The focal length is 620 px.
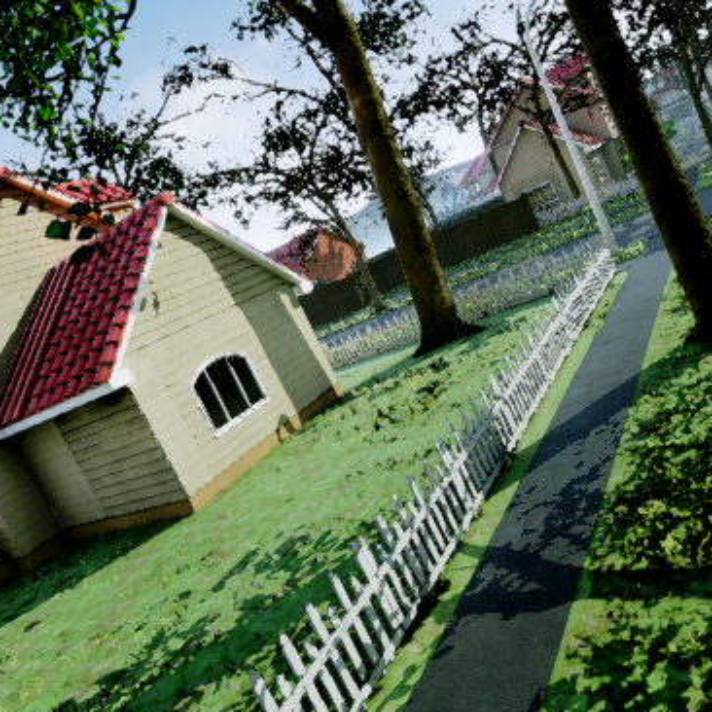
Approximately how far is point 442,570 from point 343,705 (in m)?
1.97

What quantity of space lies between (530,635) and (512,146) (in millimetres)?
38482

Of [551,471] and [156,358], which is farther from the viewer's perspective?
[156,358]

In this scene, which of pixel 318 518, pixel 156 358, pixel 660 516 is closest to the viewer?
pixel 660 516

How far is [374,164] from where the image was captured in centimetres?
1756

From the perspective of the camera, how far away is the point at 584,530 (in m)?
6.46

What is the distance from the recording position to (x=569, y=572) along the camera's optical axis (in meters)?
5.95

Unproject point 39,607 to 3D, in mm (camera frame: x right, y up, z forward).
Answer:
(-5915, -4714, 12619)

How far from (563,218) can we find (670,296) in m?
24.8

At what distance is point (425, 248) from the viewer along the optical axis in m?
17.8

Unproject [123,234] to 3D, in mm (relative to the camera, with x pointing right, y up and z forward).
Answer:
(-5513, 2961, 15282)

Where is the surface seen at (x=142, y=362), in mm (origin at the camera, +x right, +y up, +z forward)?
(-4447, -98, 13606)

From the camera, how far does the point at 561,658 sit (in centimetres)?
504

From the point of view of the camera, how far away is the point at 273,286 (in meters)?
17.3

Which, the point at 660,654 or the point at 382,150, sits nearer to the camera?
the point at 660,654

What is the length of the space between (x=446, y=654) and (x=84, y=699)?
5.04m

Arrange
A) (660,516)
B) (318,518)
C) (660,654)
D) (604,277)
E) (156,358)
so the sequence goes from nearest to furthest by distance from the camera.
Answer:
(660,654), (660,516), (318,518), (156,358), (604,277)

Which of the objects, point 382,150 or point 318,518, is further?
point 382,150

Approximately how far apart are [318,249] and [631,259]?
38.1 metres

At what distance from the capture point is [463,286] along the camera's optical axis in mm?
30268

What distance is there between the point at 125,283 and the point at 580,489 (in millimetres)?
10507

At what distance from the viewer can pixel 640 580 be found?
5367mm

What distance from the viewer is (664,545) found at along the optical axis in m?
5.62
